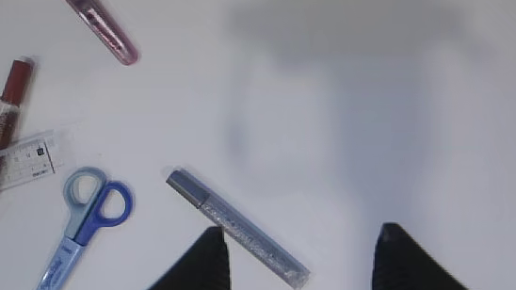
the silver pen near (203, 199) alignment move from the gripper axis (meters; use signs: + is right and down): (-0.068, 0.110)
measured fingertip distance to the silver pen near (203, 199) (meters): 0.239
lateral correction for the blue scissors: left
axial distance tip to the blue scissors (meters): 0.206
